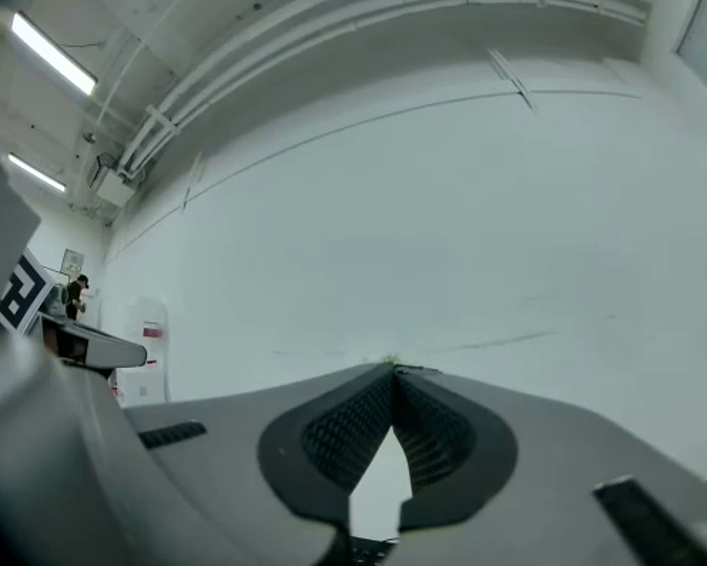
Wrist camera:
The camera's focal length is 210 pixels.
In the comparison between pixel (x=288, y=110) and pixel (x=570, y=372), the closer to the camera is pixel (x=570, y=372).
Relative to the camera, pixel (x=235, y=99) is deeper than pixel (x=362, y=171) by 105.1 cm.
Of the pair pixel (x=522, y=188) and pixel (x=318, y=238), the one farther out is pixel (x=318, y=238).
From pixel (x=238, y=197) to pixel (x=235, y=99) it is 190.4 cm.
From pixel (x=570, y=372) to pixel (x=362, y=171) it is 112.0 cm.
